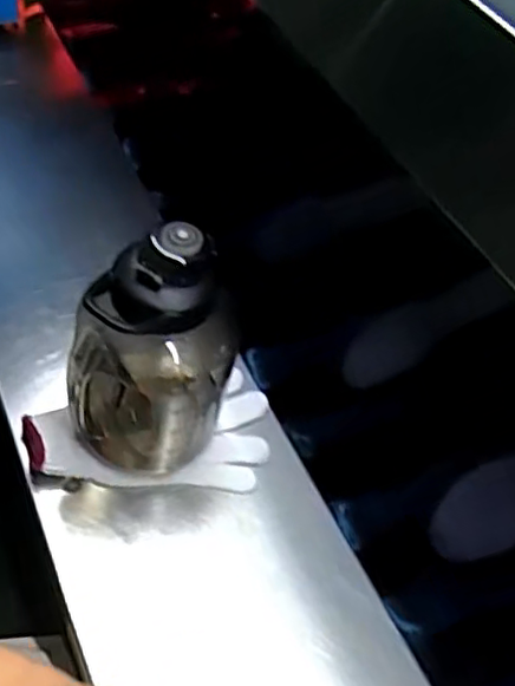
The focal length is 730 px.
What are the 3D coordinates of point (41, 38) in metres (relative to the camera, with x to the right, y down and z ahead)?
(-0.340, -0.477, 1.120)

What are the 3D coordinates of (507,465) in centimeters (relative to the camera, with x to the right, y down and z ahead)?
(22.7, 11.5, 72.3)

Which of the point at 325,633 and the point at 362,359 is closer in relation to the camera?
the point at 325,633

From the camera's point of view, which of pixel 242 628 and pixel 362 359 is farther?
pixel 362 359

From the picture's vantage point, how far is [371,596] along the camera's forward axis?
61.7cm

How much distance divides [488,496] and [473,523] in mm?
31

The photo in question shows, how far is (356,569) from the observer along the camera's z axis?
2.058 ft

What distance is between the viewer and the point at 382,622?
0.604 metres

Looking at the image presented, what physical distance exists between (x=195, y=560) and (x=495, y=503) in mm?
282

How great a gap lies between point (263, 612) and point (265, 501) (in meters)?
0.095

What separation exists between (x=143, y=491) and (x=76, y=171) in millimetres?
558

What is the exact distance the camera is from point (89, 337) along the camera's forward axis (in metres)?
0.537

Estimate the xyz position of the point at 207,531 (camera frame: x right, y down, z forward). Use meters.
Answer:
(-0.045, 0.162, 0.627)

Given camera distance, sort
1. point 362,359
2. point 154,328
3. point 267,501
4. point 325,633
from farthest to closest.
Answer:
point 362,359 → point 267,501 → point 325,633 → point 154,328

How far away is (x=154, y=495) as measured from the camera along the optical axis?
2.079ft

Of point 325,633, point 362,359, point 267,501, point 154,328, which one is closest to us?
point 154,328

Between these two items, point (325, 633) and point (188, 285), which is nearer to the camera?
point (188, 285)

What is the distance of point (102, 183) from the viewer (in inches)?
39.92

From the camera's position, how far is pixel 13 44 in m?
1.061

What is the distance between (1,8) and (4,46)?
0.338 ft

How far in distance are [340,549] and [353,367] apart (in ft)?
0.749

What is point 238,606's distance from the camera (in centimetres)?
60.0

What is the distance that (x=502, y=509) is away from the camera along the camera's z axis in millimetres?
699
